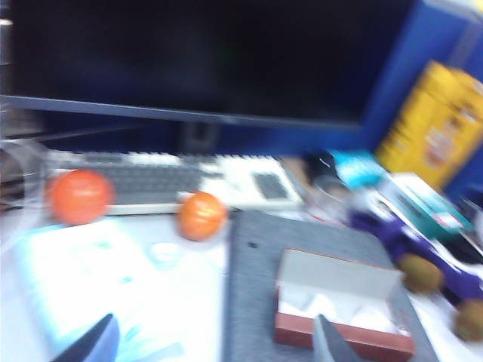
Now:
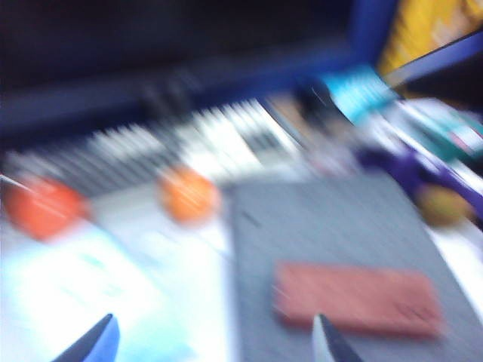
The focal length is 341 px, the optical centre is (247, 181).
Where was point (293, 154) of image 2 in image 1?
[296, 203]
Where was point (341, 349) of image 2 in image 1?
on the gripper
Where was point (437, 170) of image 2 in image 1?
[419, 242]
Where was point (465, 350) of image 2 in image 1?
out of view
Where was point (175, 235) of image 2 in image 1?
[181, 245]
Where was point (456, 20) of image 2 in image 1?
[448, 129]
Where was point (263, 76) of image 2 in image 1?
[281, 135]
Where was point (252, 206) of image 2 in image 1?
[255, 235]
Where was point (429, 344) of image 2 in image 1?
out of view
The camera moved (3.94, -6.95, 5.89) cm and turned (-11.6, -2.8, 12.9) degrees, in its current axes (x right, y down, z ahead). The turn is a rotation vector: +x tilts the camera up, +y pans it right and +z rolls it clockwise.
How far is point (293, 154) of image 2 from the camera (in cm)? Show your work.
Match in image 1: (296, 203)
Lens distortion: small
With the camera's turn undone = (296, 203) rotated by (11.6, 2.8, -12.9) degrees = (310, 120)
Parallax in y = 120 − 154 = -34 px
Pixels from centre = 120 − 181 = -61 px
Depth = (focal length × move down − pixels from centre × move ahead) ÷ parallax = (341 × (-6.95) − (-61) × 5.89) ÷ (-34) = (-2369.95 − (-359.29)) ÷ (-34) = -2010.66 ÷ (-34) = 59.1 cm
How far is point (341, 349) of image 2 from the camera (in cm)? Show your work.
Match in image 1: it moves with the camera, so can't triangulate
Depth by eye ≈ 8.0 cm
